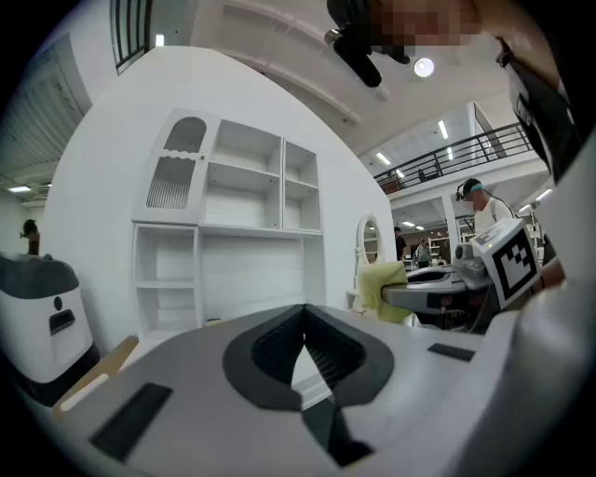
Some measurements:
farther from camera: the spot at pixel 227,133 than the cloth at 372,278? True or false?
true

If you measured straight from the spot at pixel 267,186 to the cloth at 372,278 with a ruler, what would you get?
about 845 mm

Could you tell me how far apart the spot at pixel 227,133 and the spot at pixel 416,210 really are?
about 4842 mm

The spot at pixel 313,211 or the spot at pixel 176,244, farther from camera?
the spot at pixel 313,211

